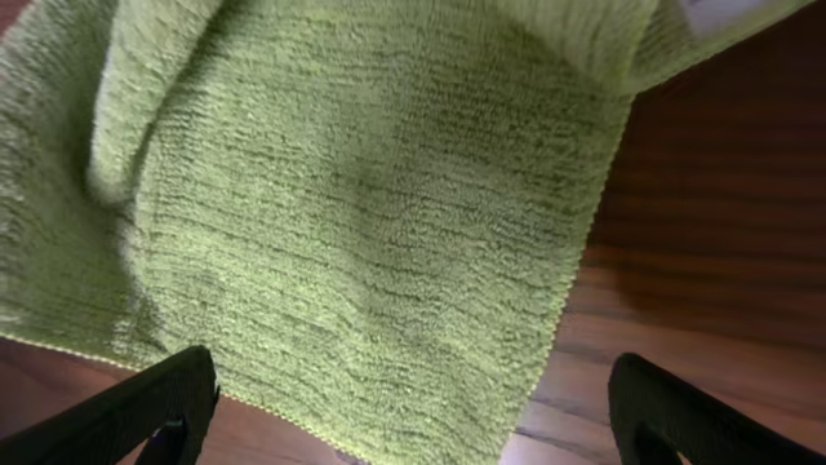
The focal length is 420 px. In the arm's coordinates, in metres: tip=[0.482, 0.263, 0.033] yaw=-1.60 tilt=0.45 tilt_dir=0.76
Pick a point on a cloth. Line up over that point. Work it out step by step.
Cloth: pixel (302, 172)
Going straight down, the gripper lands at: (448, 330)
Gap right in the image ≈ -0.050 m
Gap up in the image ≈ 0.049 m
Image right, in the arm's axes = (cos(yaw), sin(yaw)) = (cos(-1.60), sin(-1.60)) = (-0.029, -1.000)
Image up, in the arm's axes = (-sin(yaw), cos(yaw)) = (1.000, -0.029)
Move = gap right · image right + gap up · image up = -0.050 · (-0.029, -1.000) + 0.049 · (1.000, -0.029) = (0.050, 0.049) m
Target = tip + move = (0.482, 0.263) + (0.050, 0.049) = (0.532, 0.312) m
Length of the move = √(0.050² + 0.049²) = 0.070 m
Lined up to begin with (within 0.02 m)? 0.070 ≥ 0.02, so no
